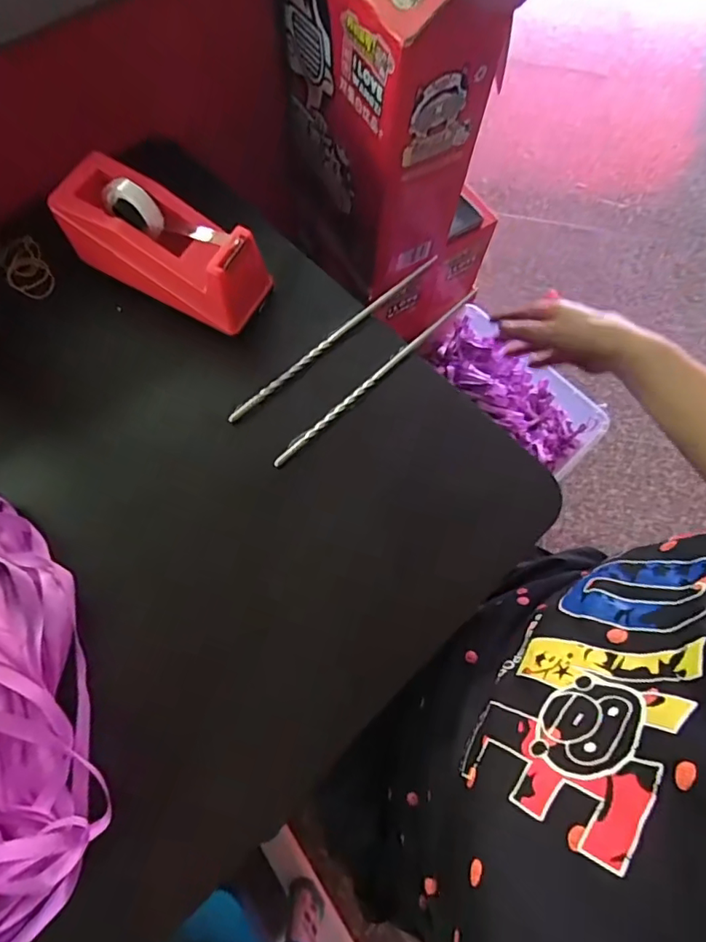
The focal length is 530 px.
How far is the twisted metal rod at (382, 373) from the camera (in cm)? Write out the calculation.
Endpoints: (274, 465), (476, 292)
True size ≈ 20.4 cm
Size in the image = √((476 - 274)² + (465 - 292)²) = 266 px
Distance from the camera = focal length × true size / size in the image = 530 × 20.4 / 266 = 40.6 cm
